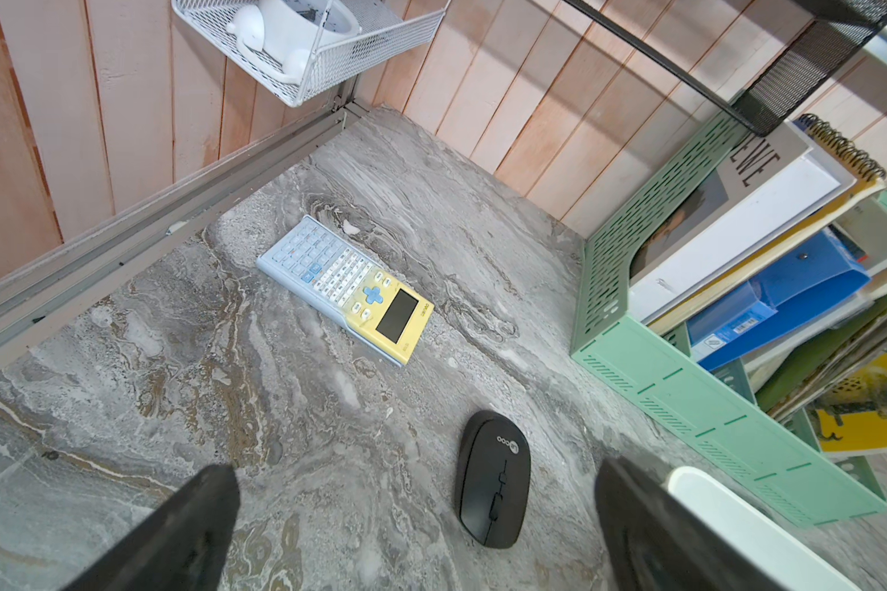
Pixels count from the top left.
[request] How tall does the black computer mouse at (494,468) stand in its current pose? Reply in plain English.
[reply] As it sits, the black computer mouse at (494,468) is 3.0 cm tall.
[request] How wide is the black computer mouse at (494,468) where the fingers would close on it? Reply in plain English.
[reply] To grasp the black computer mouse at (494,468), the gripper must open about 5.8 cm.
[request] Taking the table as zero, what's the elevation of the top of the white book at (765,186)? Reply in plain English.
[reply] The top of the white book at (765,186) is 26.7 cm above the table.
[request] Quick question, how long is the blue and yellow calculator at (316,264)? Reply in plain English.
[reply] The span of the blue and yellow calculator at (316,264) along its longest direction is 15.8 cm.
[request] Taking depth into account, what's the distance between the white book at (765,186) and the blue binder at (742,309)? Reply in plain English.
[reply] The Euclidean distance from the white book at (765,186) to the blue binder at (742,309) measures 11.3 cm.
